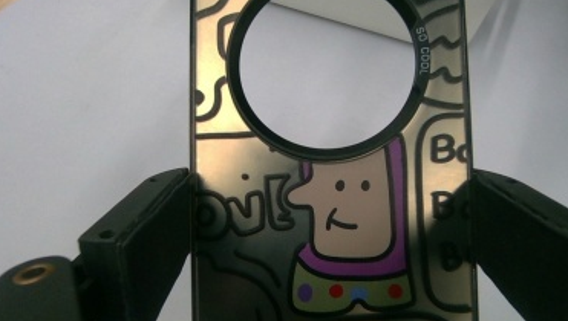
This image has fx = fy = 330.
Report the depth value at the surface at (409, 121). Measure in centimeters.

8.6

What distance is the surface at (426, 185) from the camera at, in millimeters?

84

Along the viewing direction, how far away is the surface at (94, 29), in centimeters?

30.0

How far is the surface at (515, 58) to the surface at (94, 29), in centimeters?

35.2

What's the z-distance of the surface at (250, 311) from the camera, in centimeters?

8.5

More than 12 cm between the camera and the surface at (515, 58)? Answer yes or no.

yes

